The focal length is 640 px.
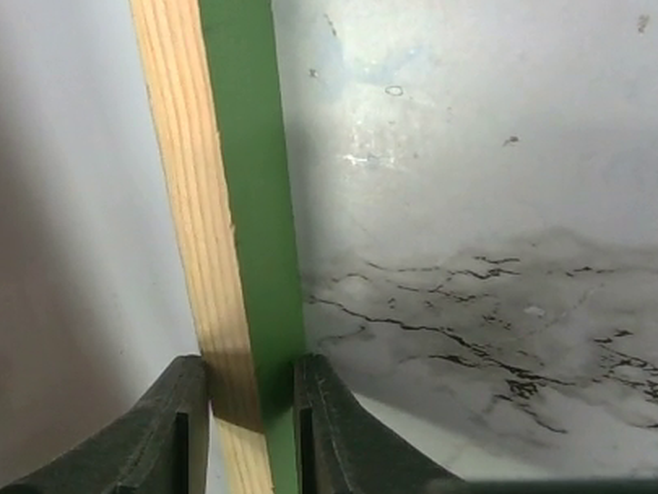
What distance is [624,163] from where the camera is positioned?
3.91 inches

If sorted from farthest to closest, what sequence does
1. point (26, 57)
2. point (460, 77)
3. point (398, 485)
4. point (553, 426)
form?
point (26, 57) → point (553, 426) → point (460, 77) → point (398, 485)

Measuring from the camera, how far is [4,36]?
154 mm

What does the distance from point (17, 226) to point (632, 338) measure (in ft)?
0.550

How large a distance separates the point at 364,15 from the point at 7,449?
26.0 centimetres

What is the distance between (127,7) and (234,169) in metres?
0.047

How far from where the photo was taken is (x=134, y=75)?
0.456 feet

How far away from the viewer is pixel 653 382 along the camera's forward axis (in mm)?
112

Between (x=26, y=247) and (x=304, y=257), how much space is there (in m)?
0.103

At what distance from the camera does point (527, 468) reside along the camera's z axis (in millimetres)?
133

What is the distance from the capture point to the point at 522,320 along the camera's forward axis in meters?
0.119

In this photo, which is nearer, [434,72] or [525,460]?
[434,72]

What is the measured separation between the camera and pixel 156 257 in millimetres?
162

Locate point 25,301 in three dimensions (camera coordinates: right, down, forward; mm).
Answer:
(-103, 18, 207)

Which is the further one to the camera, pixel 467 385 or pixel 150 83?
pixel 467 385

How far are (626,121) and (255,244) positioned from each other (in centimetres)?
6.6

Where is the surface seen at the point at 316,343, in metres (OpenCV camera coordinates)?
(-0.003, 0.023, 0.148)

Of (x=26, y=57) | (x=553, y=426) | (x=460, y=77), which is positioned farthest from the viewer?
(x=26, y=57)

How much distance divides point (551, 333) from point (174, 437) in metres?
0.069

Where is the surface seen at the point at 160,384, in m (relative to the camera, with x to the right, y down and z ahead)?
(-0.032, 0.026, 0.117)

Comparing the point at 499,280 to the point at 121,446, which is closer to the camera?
the point at 121,446

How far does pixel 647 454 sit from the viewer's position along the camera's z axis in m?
0.118

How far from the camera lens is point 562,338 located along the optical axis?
0.383 ft
